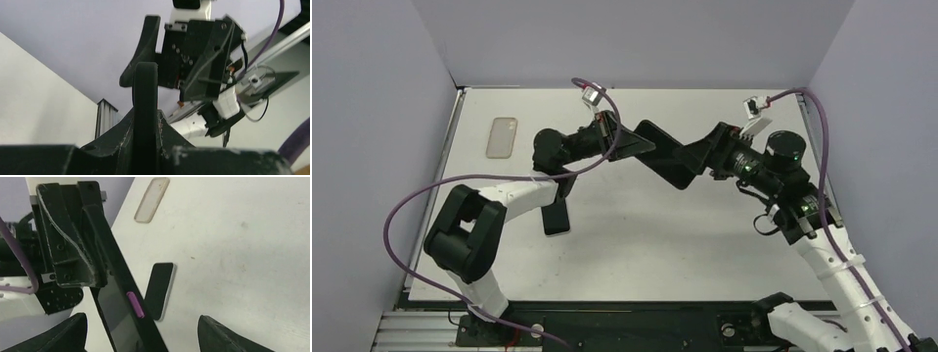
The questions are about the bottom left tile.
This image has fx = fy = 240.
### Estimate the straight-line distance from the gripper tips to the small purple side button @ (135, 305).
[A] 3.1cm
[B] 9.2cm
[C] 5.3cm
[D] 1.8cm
D

